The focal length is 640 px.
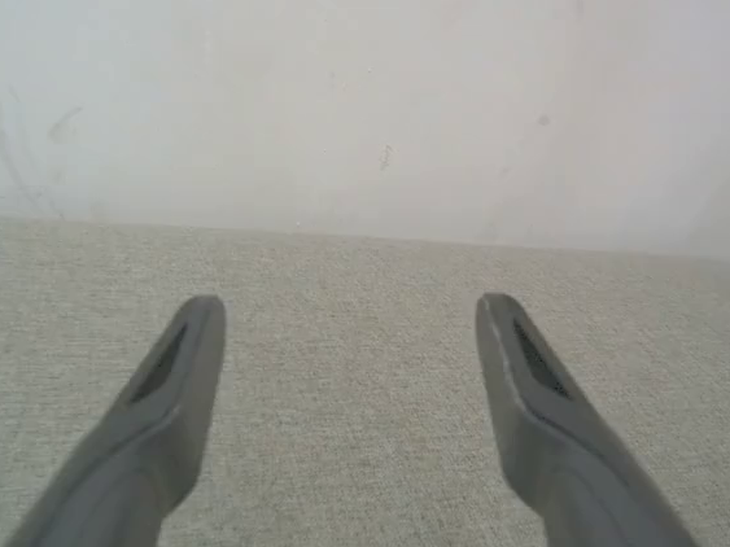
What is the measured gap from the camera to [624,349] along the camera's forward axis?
305 millimetres

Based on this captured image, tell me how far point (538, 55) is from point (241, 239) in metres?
0.282

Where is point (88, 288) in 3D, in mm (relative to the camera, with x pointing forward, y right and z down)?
(261, -112, 6)

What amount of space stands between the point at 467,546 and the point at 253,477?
0.220 feet

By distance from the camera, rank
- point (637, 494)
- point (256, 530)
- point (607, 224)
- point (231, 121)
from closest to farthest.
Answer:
point (637, 494), point (256, 530), point (231, 121), point (607, 224)

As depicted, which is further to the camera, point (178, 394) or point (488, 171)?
point (488, 171)

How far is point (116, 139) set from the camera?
0.437 meters

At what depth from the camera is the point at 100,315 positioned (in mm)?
246

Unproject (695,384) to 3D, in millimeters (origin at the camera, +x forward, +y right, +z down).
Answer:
(291, 153, 51)

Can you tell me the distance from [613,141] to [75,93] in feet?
1.375

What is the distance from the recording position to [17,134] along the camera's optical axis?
42.0cm

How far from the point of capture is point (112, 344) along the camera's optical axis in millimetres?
233

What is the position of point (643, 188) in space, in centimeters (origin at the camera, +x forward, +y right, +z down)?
(57.8, 25.7, -7.9)

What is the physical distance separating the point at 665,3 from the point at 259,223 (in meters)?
0.354

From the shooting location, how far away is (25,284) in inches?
10.07

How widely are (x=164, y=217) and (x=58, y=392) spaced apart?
28.8 centimetres

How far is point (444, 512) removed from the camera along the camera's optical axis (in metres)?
0.197

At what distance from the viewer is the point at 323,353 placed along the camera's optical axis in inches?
9.98

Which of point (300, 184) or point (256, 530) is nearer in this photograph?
point (256, 530)

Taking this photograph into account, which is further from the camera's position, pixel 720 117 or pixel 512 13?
pixel 720 117

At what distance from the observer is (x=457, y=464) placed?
0.705 ft

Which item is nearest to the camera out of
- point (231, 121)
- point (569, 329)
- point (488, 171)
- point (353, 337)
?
point (353, 337)

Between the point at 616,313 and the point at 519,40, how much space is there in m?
0.231
